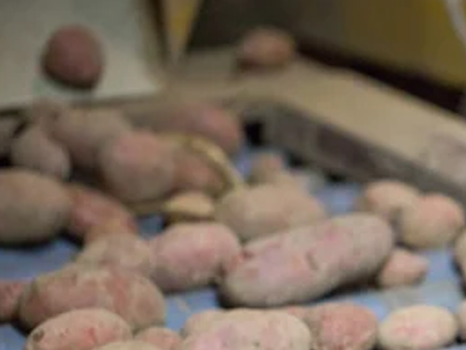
1. Check whether the potato at pixel (308,261) measures more than 11 centimeters from side to side.
no
2. Estimate depth: the potato at pixel (308,261).
about 161 centimeters
3. So how long's the potato at pixel (308,261)?
about 14 centimeters
